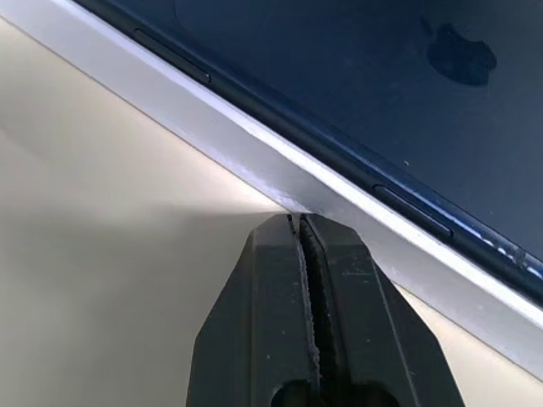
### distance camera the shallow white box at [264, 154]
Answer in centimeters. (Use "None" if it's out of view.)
9.5 cm

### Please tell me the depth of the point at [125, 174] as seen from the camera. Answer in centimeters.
10.4 cm

